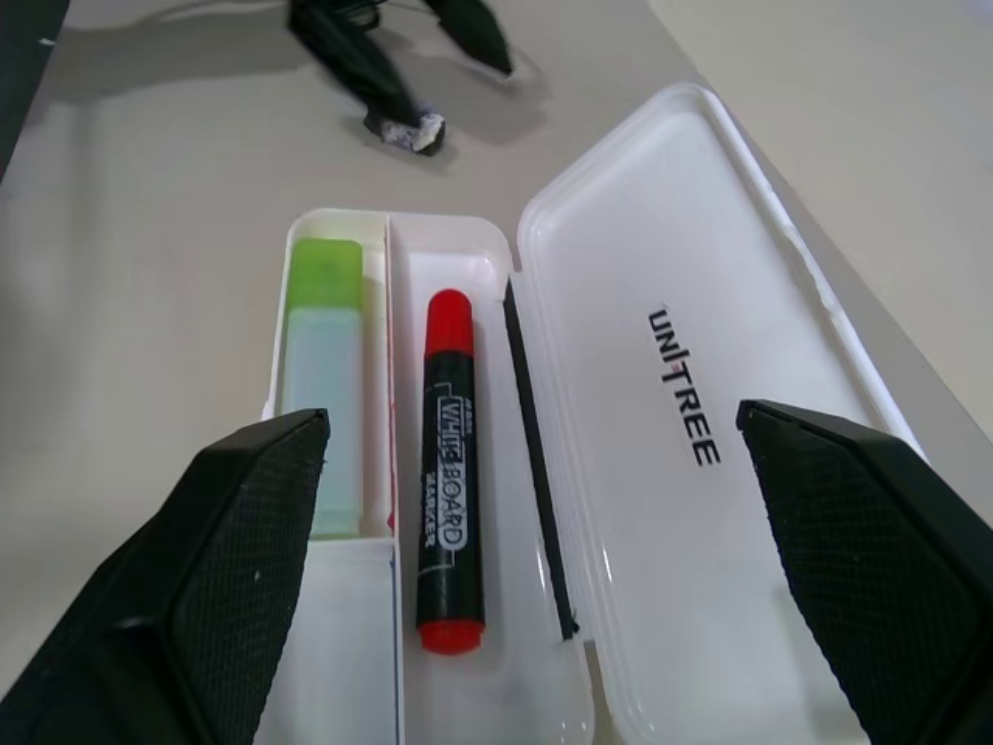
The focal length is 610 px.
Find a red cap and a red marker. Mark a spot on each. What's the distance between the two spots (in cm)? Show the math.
Red cap: at (450, 309), depth ≈ 22.4 cm
Red marker: at (450, 573), depth ≈ 16.6 cm
Difference across the image ≈ 7.8 cm
Depth difference = 22.4 - 16.6 = 5.8 cm
Straight-line distance = sqrt(difference across the image^2 + depth difference^2) = sqrt(7.8^2 + 5.8^2) = 9.7 cm
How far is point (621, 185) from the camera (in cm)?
22.3
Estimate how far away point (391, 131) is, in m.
0.308
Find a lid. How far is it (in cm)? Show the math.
Pixel: (326, 267)
Edges: (289, 274), (362, 274)
Span in pixels = 362 - 289 = 73 px
Real span ≈ 2.6 cm
Distance = focal length * real span / span in pixels = 610 * 2.6 / 73 = 21.7 cm
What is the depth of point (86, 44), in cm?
32.1
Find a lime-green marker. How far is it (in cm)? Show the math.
Pixel: (321, 363)
Edges: (283, 388), (360, 388)
Span in pixels = 360 - 283 = 77 px
Real span ≈ 2.5 cm
Distance = focal length * real span / span in pixels = 610 * 2.5 / 77 = 19.8 cm
